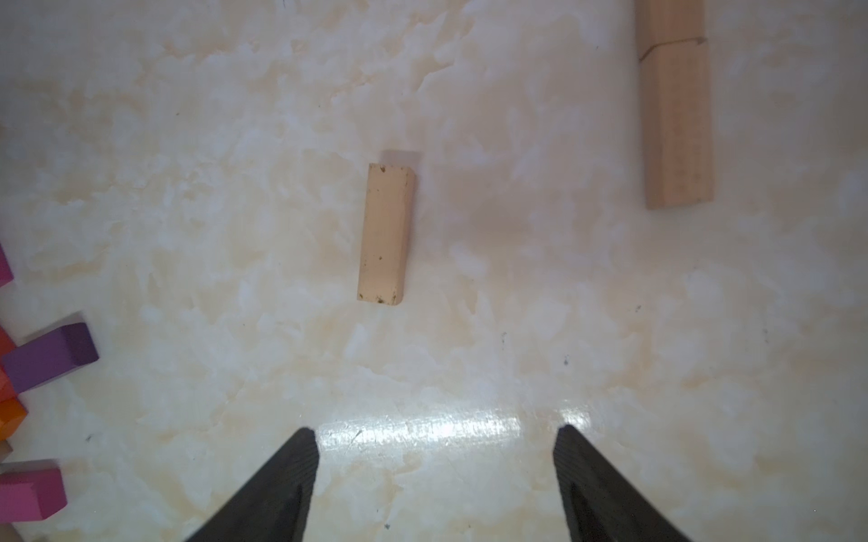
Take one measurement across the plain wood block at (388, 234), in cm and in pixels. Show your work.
True span ≈ 2.7 cm
Endpoints: (362, 232), (408, 237)
Span in the image = √((408 − 362)² + (237 − 232)²) = 46 px
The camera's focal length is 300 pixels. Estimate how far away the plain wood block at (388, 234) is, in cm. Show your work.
Distance from the camera = focal length × true span ÷ span in the image = 300 × 2.7 ÷ 46 = 17.6 cm
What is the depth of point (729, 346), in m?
0.169
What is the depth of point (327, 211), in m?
0.196
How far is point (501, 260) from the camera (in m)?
0.184
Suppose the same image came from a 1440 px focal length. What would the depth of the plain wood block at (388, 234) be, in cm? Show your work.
Distance from the camera = focal length × true span ÷ span in the image = 1440 × 2.7 ÷ 46 = 84.5 cm
